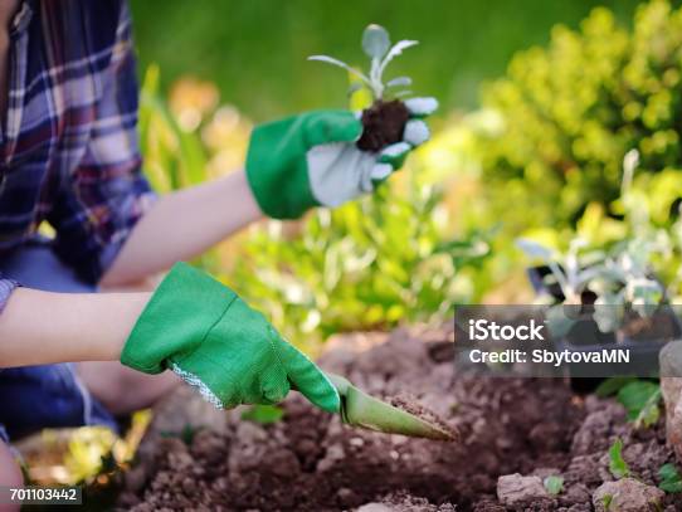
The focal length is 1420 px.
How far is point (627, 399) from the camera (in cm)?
160.8
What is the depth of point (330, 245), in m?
1.971
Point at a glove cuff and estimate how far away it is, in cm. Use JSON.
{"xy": [175, 318], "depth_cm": 136.1}
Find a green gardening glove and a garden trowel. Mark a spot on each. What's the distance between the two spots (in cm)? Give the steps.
Green gardening glove: at (219, 346), depth ≈ 135.9 cm
Garden trowel: at (383, 414), depth ≈ 139.4 cm
Offset across the image ≈ 17.1 cm
Depth offset = 139.4 − 135.9 = 3.5 cm
Straight-line distance = √(offset across the image² + depth offset²) = √(17.1² + 3.5²) = 17.5 cm
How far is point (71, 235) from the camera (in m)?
1.777
